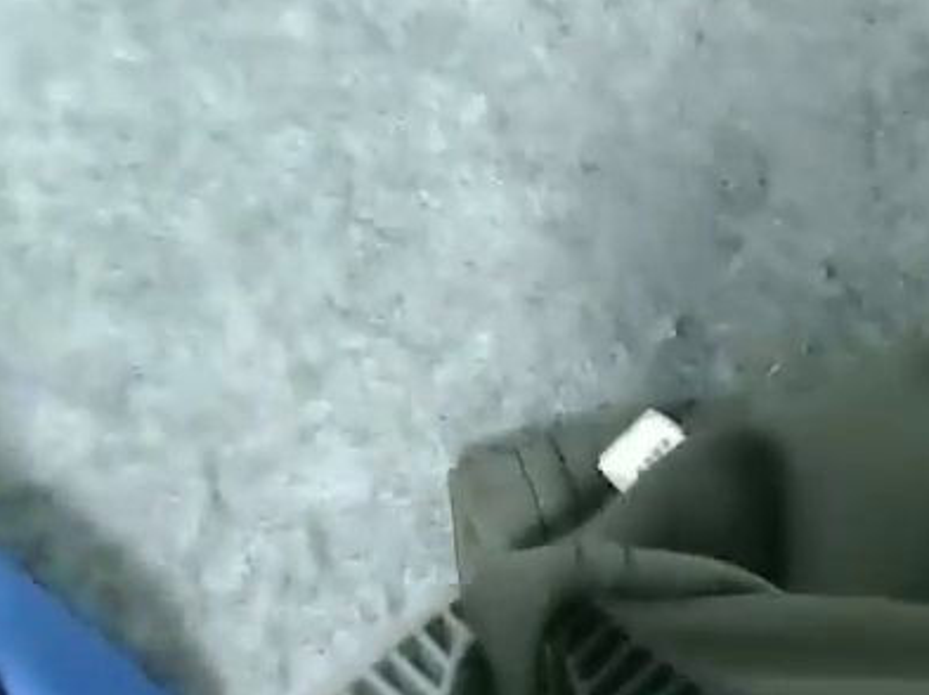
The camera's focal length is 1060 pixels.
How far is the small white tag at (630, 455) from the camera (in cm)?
19.8
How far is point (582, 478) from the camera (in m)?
0.194
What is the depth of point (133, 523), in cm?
20.0
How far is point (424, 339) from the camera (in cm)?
19.9
